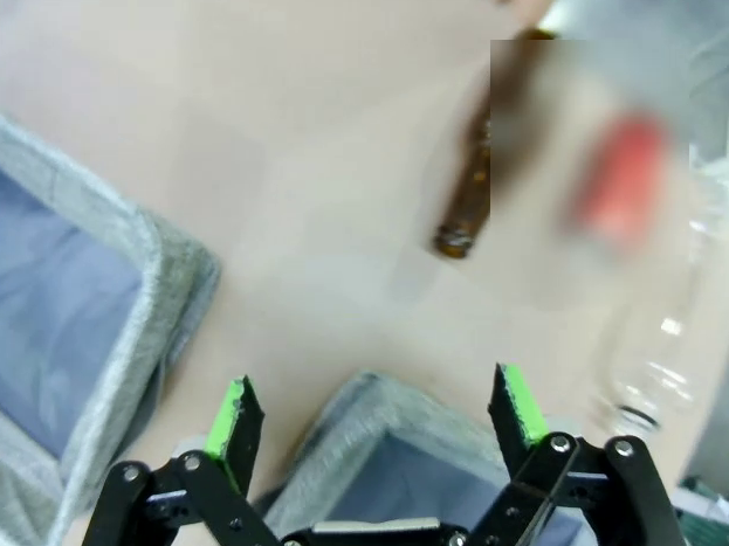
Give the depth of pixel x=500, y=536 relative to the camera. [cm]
6.7 centimeters

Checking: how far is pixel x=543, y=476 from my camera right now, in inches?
3.2 inches

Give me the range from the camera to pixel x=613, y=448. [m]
0.087 meters

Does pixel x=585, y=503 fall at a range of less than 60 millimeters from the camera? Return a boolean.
false

